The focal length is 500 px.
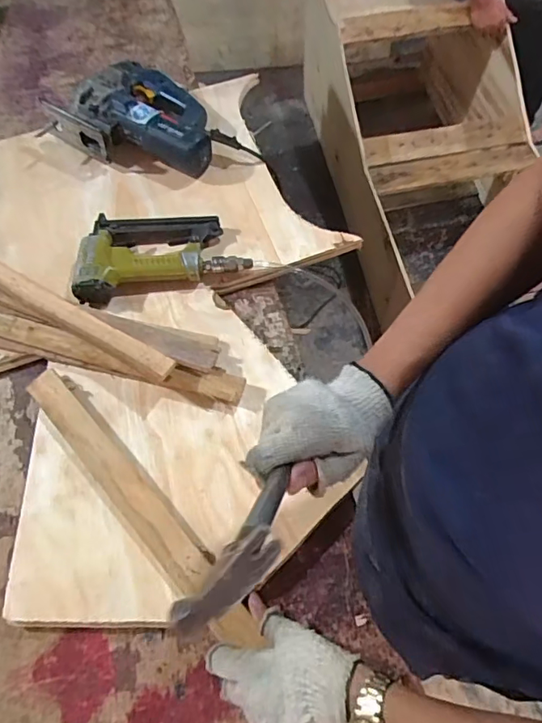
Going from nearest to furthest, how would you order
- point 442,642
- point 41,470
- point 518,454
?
point 518,454 → point 442,642 → point 41,470

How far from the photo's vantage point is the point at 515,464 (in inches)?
12.17

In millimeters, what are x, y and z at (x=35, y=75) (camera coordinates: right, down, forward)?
(-445, -541, 921)

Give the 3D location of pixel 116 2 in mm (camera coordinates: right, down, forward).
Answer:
(-328, -761, 1012)

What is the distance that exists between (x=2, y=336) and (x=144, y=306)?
0.184 metres

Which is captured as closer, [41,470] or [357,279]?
[41,470]

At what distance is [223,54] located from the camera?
1.933 m

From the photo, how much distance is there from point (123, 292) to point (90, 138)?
265 millimetres

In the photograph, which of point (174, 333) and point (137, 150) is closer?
point (174, 333)

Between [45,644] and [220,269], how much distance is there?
18.70 inches

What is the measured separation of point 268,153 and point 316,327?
75.0cm

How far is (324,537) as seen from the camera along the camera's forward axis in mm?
597

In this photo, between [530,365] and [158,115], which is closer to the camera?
[530,365]

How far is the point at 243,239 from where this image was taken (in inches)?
28.72

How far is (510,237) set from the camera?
16.42 inches

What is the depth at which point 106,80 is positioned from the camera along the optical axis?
0.776 metres

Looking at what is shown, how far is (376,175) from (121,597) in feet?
3.797

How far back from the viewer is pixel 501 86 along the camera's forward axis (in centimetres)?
135.7

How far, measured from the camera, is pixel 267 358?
66.2 cm

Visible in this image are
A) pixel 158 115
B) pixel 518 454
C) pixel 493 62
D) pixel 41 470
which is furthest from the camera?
pixel 493 62

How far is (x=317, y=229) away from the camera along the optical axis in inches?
28.61

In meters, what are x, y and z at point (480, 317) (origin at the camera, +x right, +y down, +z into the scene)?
(0.188, -0.040, 0.441)

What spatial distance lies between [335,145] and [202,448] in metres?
1.333
